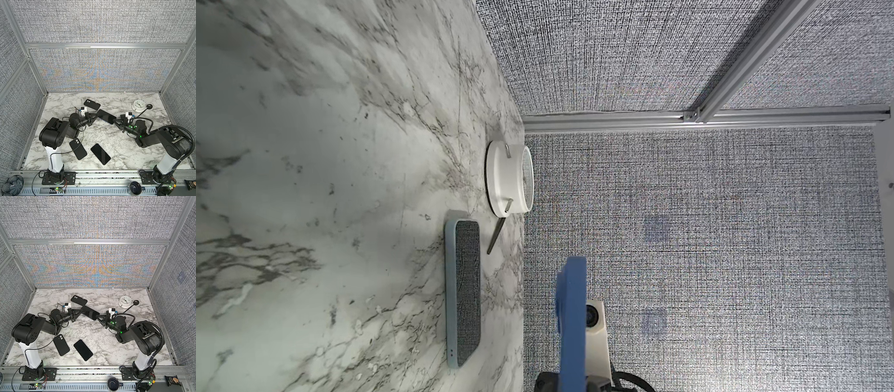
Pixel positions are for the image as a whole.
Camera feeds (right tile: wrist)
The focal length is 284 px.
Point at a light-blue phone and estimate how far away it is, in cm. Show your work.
Location: (462, 292)
Edge pixels: (460, 215), (463, 362)
Size in pixels = √((463 − 460)² + (362 − 215)²) = 147 px
True size ≈ 15.1 cm
Distance from the camera = focal length × true size / size in pixels = 284 × 15.1 / 147 = 29.2 cm
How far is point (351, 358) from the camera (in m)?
0.170
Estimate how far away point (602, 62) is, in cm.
57.0
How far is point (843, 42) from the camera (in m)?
0.516
